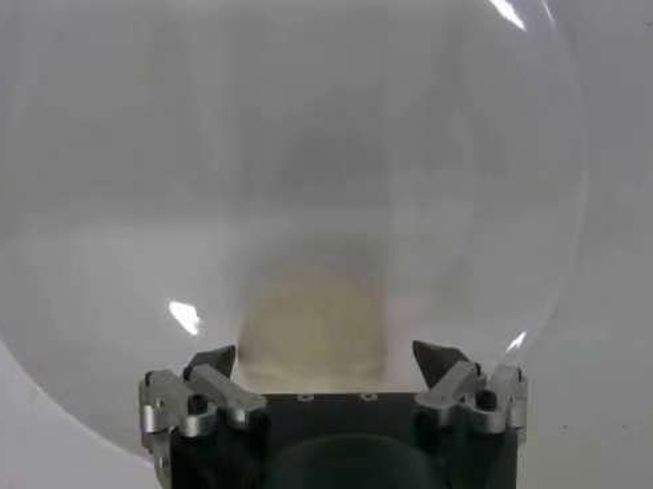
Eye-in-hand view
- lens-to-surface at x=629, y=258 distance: 11 inches
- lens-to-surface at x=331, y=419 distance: 6 inches
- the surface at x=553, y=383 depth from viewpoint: 11 inches
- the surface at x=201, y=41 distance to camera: 8 inches
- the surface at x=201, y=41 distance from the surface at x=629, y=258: 11 inches
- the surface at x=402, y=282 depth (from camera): 10 inches
